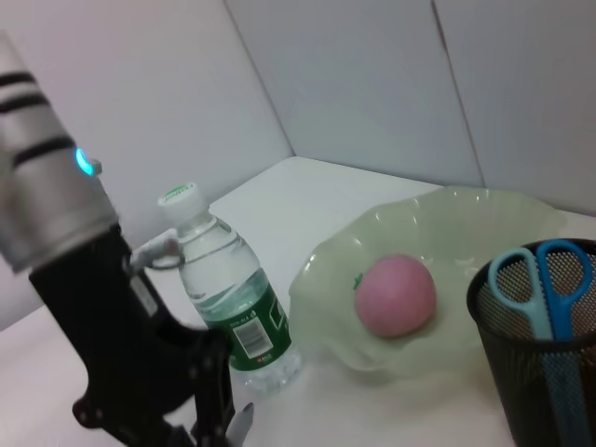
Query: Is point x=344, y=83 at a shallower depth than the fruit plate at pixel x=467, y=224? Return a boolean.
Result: false
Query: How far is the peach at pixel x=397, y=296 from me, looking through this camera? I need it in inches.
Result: Estimated at 16.7 in.
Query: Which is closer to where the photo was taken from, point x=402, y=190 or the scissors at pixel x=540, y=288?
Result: It looks like the scissors at pixel x=540, y=288 is nearer.
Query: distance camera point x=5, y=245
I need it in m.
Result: 0.290 m from the camera.
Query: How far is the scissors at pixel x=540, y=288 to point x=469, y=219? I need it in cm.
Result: Estimated: 19.4 cm.
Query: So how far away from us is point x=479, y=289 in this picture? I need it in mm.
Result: It's about 309 mm away.
